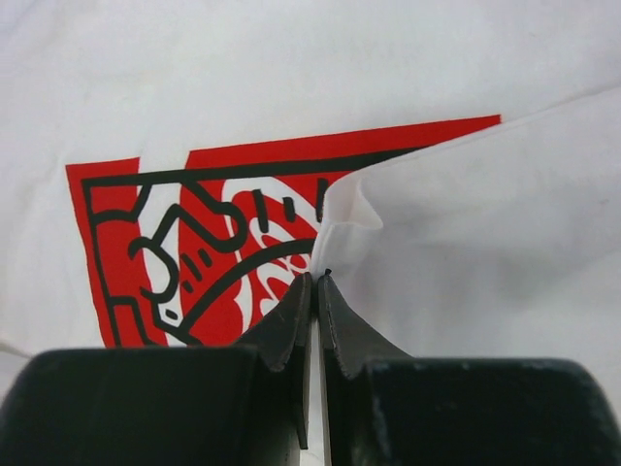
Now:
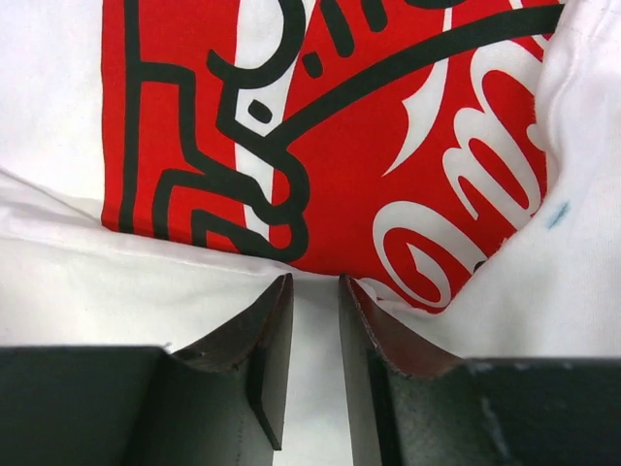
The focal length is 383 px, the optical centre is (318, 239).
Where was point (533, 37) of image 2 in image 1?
[278, 259]
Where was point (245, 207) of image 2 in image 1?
hidden
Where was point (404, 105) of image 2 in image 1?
[235, 301]
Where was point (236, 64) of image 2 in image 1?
[153, 291]
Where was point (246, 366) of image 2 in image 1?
on the gripper
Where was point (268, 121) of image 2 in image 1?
[177, 319]
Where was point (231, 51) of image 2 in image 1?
[149, 286]
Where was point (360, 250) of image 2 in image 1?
hidden
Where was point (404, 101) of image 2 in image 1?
[234, 299]
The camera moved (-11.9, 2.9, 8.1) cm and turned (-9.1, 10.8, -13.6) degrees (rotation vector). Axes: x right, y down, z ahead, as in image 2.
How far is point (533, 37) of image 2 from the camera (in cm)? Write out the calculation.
Match in image 1: (278, 259)
Lens distortion: small
With the camera's turn undone = (278, 259) rotated by (9.1, -10.8, 13.6) degrees = (206, 179)
Parallax in x = 206 - 533 = -327 px
Pixels from centre = 206 - 318 = -112 px
Depth = (focal length · move right - pixels from centre · move ahead) / parallax = (383 · (-11.9) - (-112) · 8.1) / (-327) = (-4557.7 - (-907.2)) / (-327) = -3650.5 / (-327) = 11.2 cm
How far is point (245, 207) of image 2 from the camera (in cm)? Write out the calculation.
Match in image 1: hidden, so can't triangulate
Estimated depth ≈ 15.3 cm
